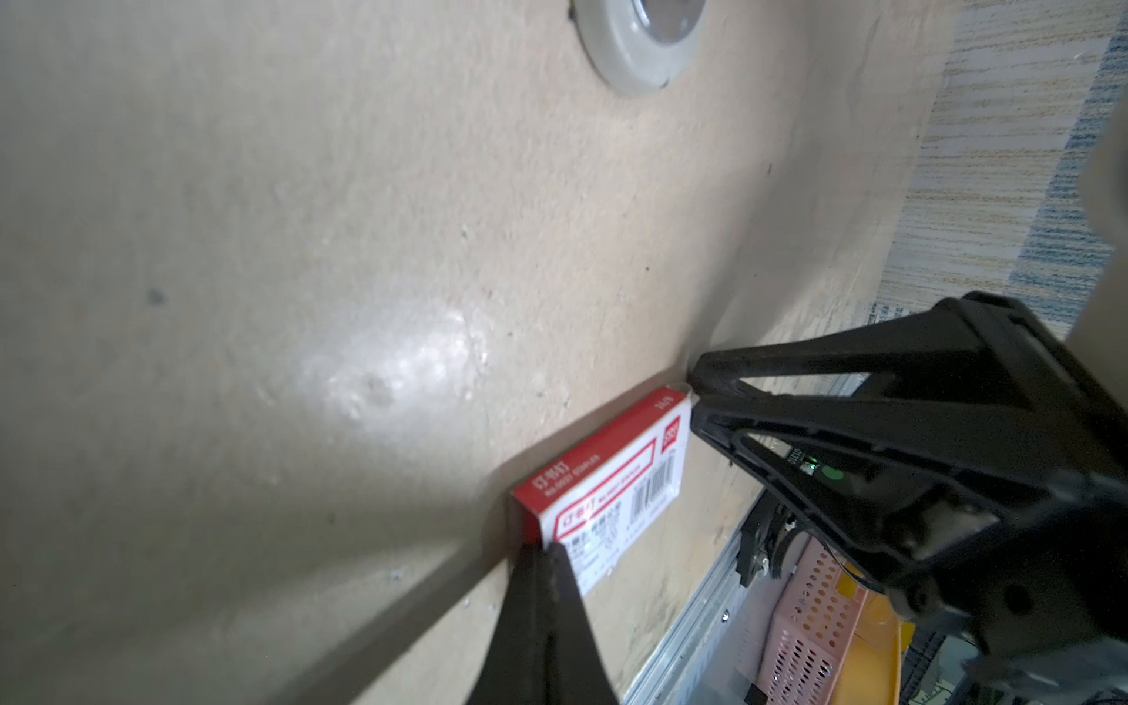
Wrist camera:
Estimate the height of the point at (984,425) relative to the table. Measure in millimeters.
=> 74 mm.
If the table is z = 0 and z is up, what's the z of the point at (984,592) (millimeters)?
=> 89 mm.
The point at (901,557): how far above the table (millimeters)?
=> 70 mm.
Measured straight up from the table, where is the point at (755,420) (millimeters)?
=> 28 mm.
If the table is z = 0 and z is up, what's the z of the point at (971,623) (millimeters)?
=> 89 mm.
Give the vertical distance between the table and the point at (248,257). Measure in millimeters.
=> 0 mm.
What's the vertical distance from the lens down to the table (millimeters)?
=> 60 mm.
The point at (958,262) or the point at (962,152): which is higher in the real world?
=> The point at (958,262).
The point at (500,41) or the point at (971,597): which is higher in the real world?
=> The point at (971,597).
